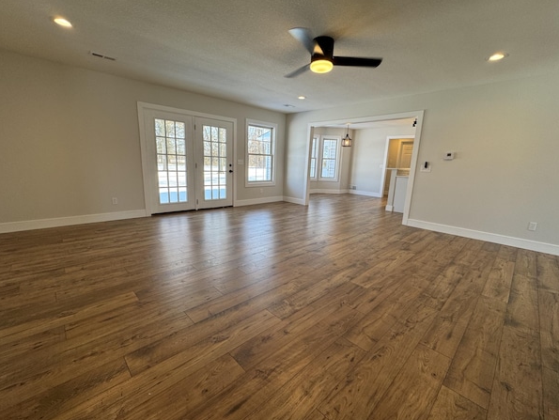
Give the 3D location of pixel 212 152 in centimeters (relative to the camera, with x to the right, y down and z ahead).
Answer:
(-161, -138, 590)

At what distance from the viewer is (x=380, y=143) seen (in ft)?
29.9

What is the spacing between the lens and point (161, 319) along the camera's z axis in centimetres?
188

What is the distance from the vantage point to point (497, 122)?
3923 mm

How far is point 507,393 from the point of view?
135 cm

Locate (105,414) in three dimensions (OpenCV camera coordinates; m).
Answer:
(-0.84, 1.00, 1.16)

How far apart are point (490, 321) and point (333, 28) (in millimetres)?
3128

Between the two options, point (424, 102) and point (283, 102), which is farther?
point (283, 102)

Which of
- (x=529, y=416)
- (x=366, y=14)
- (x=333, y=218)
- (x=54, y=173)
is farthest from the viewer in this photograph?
(x=333, y=218)

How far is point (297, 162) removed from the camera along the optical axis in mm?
7232

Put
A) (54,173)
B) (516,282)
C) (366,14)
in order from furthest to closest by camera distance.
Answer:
(54,173) → (516,282) → (366,14)

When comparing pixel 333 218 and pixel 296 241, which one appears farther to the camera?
pixel 333 218

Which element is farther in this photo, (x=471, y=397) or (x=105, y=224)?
(x=105, y=224)

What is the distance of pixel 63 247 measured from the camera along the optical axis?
10.7 ft

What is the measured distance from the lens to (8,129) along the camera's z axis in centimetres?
367

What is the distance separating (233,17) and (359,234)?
359cm

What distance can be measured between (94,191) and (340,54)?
15.4ft

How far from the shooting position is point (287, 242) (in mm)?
3755

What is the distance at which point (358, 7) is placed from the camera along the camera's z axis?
2.20 m

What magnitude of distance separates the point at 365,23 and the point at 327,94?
8.48 ft

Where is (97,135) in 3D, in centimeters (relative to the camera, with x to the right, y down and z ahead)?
(-326, -132, 439)

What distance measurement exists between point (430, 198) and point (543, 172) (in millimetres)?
1555

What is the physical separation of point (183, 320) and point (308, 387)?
1067 mm
